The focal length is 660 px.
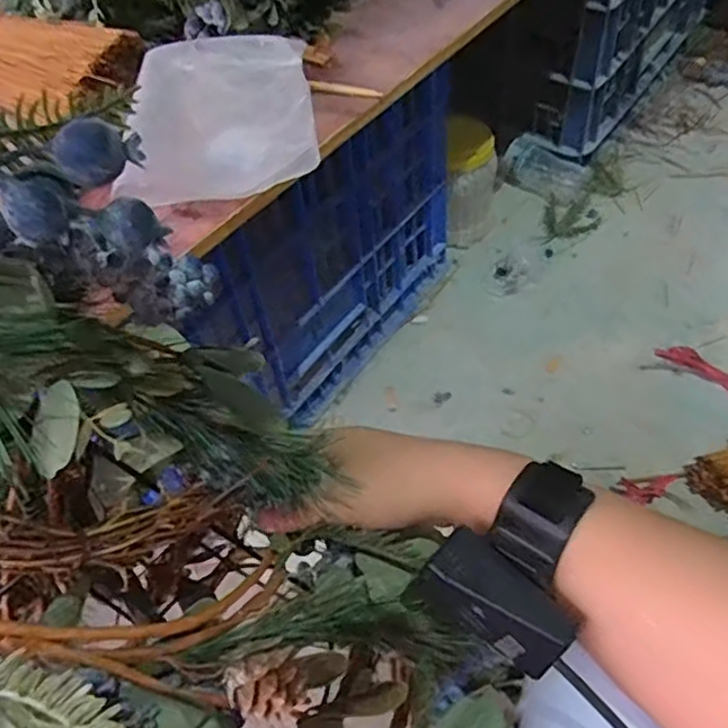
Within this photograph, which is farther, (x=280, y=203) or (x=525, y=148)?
(x=525, y=148)

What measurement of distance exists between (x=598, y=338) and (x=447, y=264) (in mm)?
269

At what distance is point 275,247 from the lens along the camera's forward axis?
27.73 inches

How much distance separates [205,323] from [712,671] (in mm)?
517

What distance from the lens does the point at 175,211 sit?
1.708 ft

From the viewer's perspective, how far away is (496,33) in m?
1.173

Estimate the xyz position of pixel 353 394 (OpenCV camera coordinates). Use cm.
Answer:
(-1.5, 4.4, 94.7)

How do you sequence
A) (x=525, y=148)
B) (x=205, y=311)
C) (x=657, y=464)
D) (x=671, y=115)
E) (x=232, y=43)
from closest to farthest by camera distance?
(x=232, y=43) < (x=205, y=311) < (x=657, y=464) < (x=525, y=148) < (x=671, y=115)

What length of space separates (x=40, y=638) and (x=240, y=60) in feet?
1.637

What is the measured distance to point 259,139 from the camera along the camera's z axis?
51.6cm

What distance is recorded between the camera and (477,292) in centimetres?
105.6

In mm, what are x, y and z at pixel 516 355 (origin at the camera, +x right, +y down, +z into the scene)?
(226, -13, 977)

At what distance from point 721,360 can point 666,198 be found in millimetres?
381

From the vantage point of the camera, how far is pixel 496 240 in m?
1.150

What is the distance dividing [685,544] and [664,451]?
60.7cm

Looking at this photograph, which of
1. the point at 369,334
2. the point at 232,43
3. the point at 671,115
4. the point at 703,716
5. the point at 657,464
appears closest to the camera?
the point at 703,716

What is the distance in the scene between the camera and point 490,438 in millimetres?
880

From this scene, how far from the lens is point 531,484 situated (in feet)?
1.055

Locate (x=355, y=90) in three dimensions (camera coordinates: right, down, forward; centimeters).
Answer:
(-0.8, -24.9, 60.2)

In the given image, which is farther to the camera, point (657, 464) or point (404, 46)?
point (657, 464)

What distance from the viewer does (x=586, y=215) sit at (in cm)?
117.4

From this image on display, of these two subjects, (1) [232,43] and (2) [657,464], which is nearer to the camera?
(1) [232,43]

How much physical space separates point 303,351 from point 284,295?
114 millimetres
